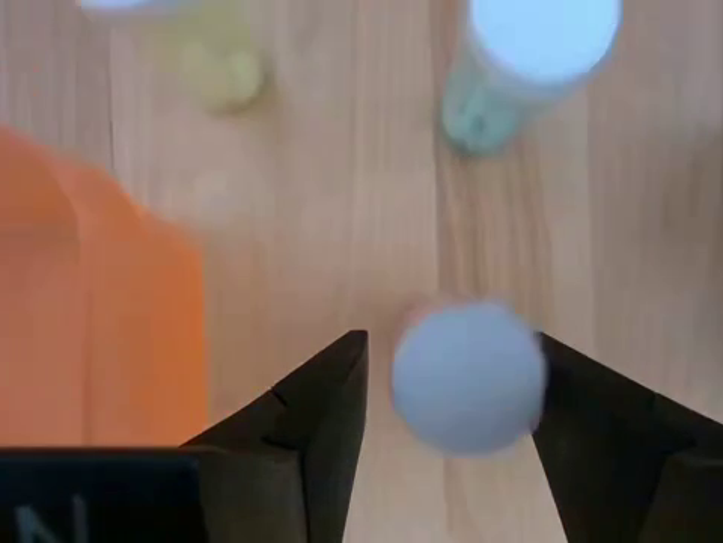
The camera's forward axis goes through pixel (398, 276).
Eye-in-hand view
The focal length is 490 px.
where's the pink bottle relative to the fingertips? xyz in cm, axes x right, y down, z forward (0.2, -0.1, -2.3)
